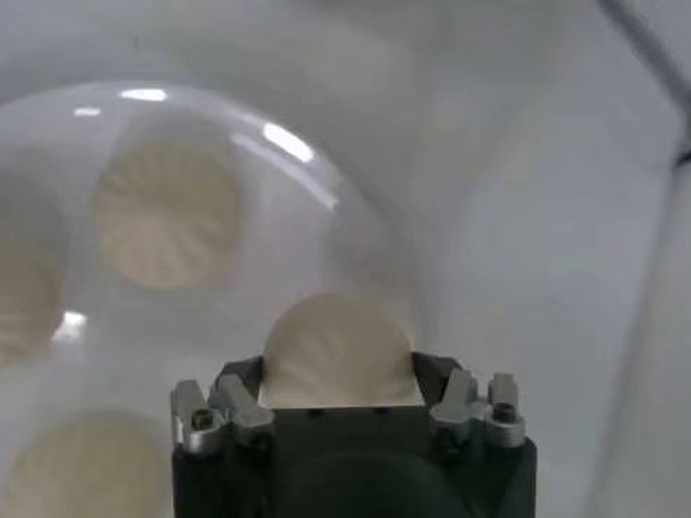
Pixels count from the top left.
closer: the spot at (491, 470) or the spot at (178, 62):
The spot at (491, 470).
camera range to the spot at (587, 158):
35 cm.
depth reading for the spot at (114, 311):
27 cm.
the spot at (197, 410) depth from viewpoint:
15 cm.
